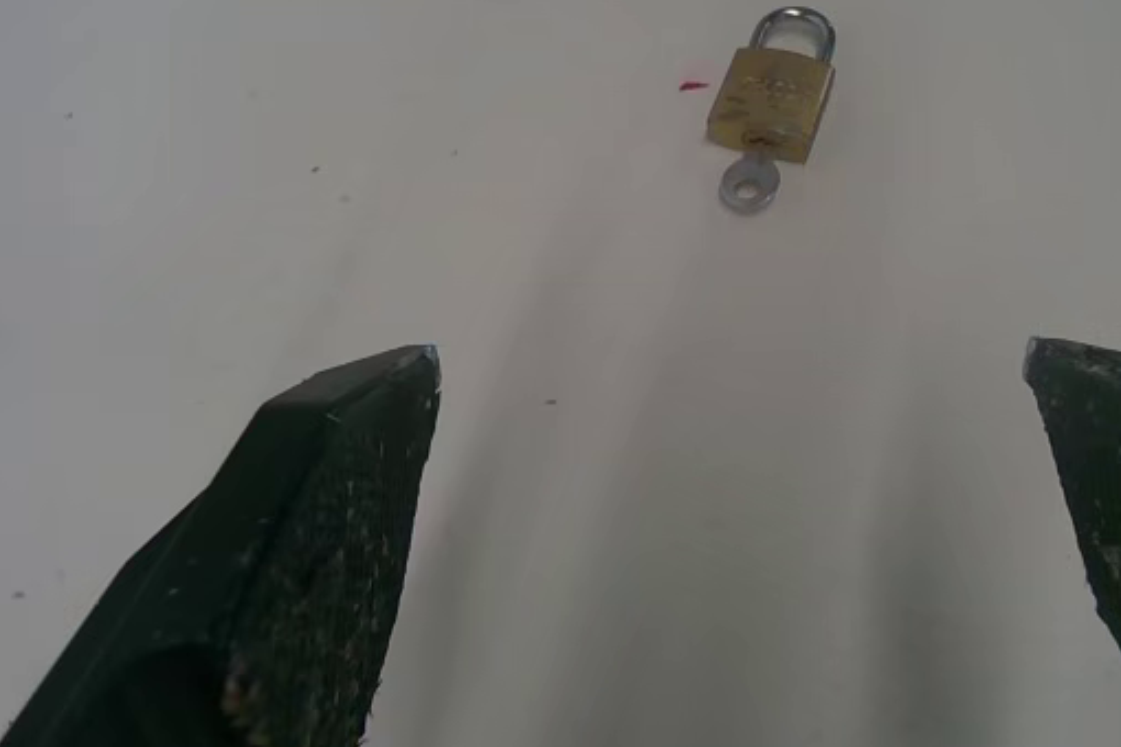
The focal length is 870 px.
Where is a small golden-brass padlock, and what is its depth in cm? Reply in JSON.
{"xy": [766, 113], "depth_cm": 18.5}
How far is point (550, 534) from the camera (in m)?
0.156
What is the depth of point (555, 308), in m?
0.177
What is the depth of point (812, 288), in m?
0.173
